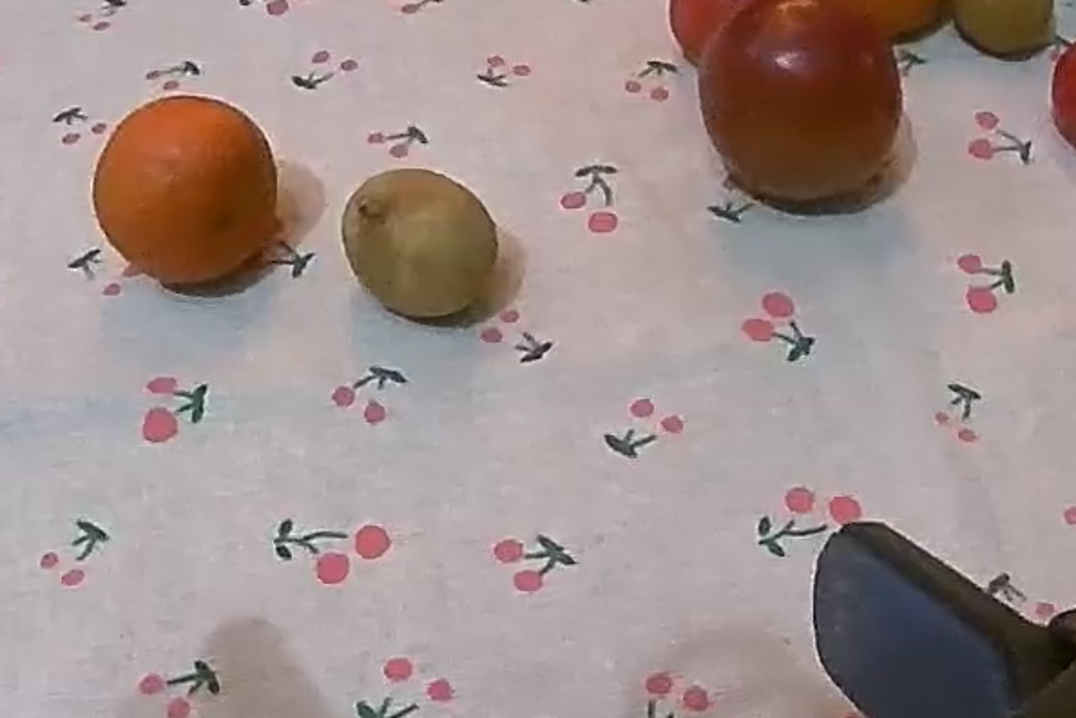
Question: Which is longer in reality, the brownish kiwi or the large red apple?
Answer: The large red apple.

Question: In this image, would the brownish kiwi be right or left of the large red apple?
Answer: Left.

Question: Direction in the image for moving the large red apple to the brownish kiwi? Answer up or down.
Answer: Down.

